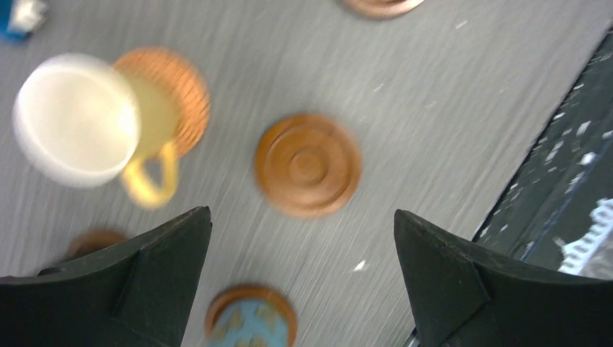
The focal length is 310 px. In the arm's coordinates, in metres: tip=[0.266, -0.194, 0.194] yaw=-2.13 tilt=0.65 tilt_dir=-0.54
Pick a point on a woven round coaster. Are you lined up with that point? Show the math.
Woven round coaster: pixel (149, 61)
Spot straight below the gripper: (306, 155)
Offset right in the picture ~ -0.149 m
Offset up in the picture ~ 0.092 m
Picture right, in the arm's axes = (cos(yaw), sin(yaw)) = (cos(-2.13), sin(-2.13)) = (-0.531, -0.848)
Picture up, in the arm's axes = (-sin(yaw), cos(yaw)) = (0.848, -0.531)
Move = offset right * picture right + offset up * picture up = -0.149 * (-0.531, -0.848) + 0.092 * (0.848, -0.531) = (0.157, 0.077) m
Goal = tip + move = (0.266, -0.194) + (0.157, 0.077) = (0.423, -0.117) m
Length of the move = sqrt(0.157**2 + 0.077**2) = 0.175 m
Lined up (within 0.02 m)? 0.175 >= 0.02, so no
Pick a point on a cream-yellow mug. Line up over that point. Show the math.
Cream-yellow mug: pixel (96, 116)
Spot straight below the gripper: (306, 155)
Offset right in the picture ~ -0.139 m
Offset up in the picture ~ 0.044 m
Picture right, in the arm's axes = (cos(yaw), sin(yaw)) = (cos(-2.13), sin(-2.13)) = (-0.531, -0.848)
Picture up, in the arm's axes = (-sin(yaw), cos(yaw)) = (0.848, -0.531)
Move = offset right * picture right + offset up * picture up = -0.139 * (-0.531, -0.848) + 0.044 * (0.848, -0.531) = (0.111, 0.095) m
Goal = tip + move = (0.266, -0.194) + (0.111, 0.095) = (0.377, -0.099) m
Length of the move = sqrt(0.111**2 + 0.095**2) = 0.146 m
Lined up to begin with (within 0.02 m)? 0.146 >= 0.02, so no
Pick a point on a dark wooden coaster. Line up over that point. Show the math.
Dark wooden coaster: pixel (246, 292)
Spot straight below the gripper: (306, 155)
Offset right in the picture ~ -0.069 m
Offset up in the picture ~ -0.160 m
Picture right, in the arm's axes = (cos(yaw), sin(yaw)) = (cos(-2.13), sin(-2.13)) = (-0.531, -0.848)
Picture up, in the arm's axes = (-sin(yaw), cos(yaw)) = (0.848, -0.531)
Move = offset right * picture right + offset up * picture up = -0.069 * (-0.531, -0.848) + (-0.160) * (0.848, -0.531) = (-0.099, 0.143) m
Goal = tip + move = (0.266, -0.194) + (-0.099, 0.143) = (0.167, -0.051) m
Length of the move = sqrt((-0.099)**2 + 0.143**2) = 0.174 m
Lined up to begin with (within 0.02 m)? 0.174 >= 0.02, so no
